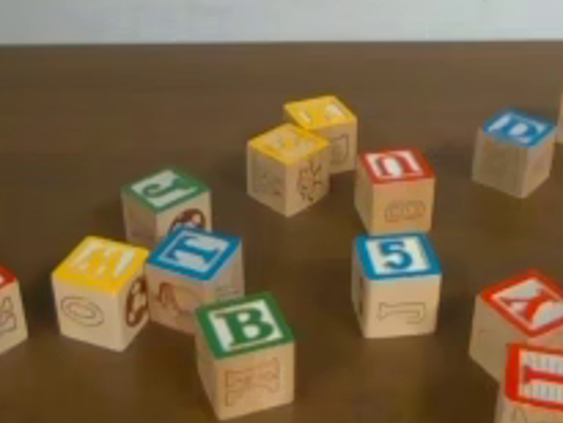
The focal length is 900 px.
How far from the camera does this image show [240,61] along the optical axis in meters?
0.60

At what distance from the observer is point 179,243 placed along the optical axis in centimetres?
37.1

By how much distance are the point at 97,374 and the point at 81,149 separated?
0.600 ft

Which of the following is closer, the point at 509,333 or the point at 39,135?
the point at 509,333

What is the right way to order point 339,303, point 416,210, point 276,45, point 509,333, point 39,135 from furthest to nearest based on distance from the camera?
point 276,45, point 39,135, point 416,210, point 339,303, point 509,333

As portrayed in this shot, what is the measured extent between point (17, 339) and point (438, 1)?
0.38 metres

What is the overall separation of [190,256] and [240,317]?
4.3cm

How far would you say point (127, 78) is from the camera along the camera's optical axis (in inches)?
22.83

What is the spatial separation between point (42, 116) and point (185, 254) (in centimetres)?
21.3

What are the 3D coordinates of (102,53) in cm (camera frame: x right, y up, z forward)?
(-12.4, 11.0, 61.1)

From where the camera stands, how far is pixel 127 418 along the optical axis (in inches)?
13.11

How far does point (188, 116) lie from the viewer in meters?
0.53

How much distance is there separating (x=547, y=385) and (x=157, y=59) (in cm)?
38.4

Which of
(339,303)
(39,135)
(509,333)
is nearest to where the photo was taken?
(509,333)

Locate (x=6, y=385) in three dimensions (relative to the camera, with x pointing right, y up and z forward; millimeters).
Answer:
(-106, -67, 346)

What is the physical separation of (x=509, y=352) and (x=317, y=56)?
1.086 feet

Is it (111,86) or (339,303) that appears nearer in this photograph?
(339,303)

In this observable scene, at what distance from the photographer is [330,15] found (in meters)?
0.61

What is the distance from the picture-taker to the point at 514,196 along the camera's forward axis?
0.46 m

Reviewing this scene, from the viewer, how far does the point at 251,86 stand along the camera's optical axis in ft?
1.86

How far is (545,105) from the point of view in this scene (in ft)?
1.77

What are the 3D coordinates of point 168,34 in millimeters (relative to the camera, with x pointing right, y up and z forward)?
(-80, 125, 623)
